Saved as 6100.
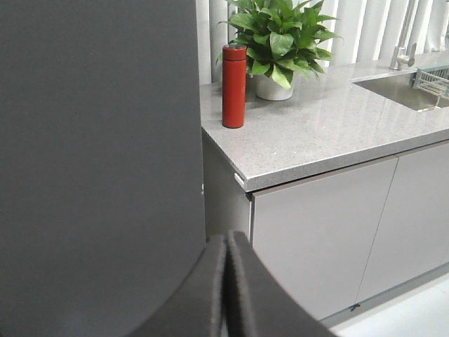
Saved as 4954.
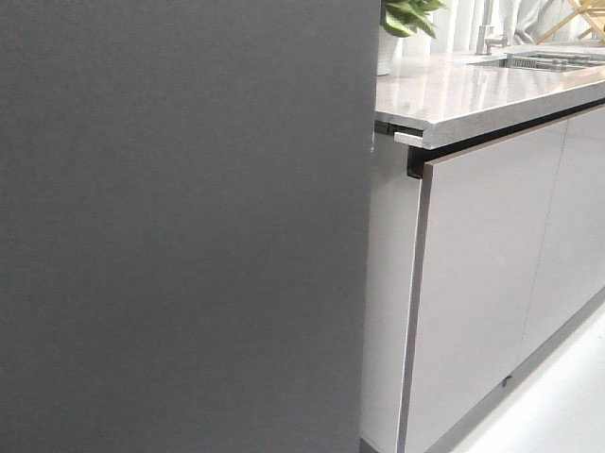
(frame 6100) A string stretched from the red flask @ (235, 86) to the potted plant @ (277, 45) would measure 174 mm.
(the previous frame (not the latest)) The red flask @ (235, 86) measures 63 mm across.
